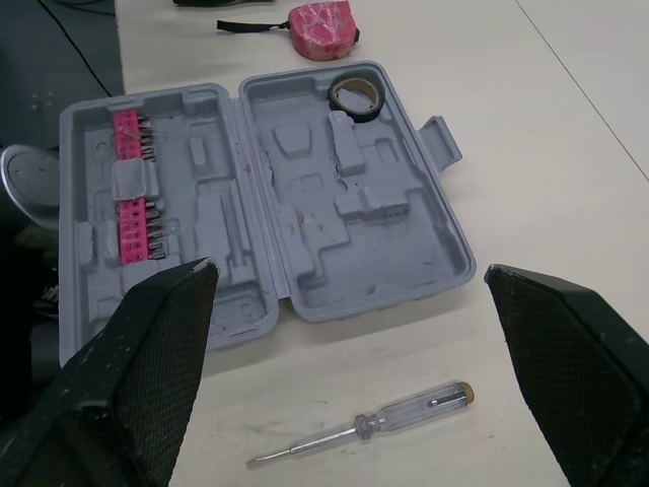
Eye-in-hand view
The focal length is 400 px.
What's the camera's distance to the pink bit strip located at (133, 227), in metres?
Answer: 0.247 m
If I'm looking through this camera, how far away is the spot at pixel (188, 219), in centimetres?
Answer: 26.6 cm
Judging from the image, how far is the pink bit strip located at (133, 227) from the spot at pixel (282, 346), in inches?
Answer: 4.7 in
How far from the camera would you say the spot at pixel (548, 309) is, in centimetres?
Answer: 7.6 cm
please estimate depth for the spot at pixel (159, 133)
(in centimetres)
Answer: 29.5 cm
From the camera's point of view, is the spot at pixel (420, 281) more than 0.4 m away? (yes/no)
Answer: No
